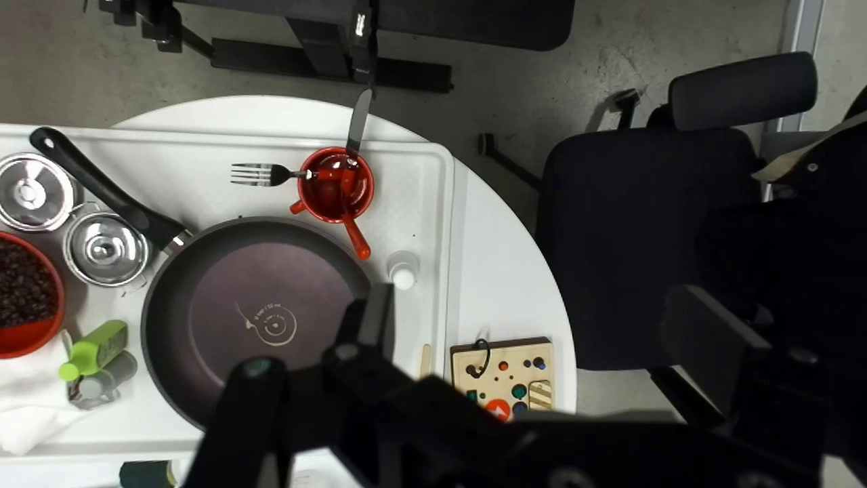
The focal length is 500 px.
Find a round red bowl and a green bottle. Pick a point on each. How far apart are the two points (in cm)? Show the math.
Round red bowl: at (25, 337), depth ≈ 64.5 cm
Green bottle: at (100, 344), depth ≈ 59.8 cm
Offset across the image ≈ 12.8 cm
Depth offset = 64.5 - 59.8 = 4.7 cm
Straight-line distance = sqrt(offset across the image^2 + depth offset^2) = sqrt(12.8^2 + 4.7^2) = 13.6 cm
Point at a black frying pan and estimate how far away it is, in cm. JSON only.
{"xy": [257, 285], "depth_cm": 68.4}
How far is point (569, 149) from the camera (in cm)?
97.1
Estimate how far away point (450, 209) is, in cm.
67.5
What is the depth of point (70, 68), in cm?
133.8
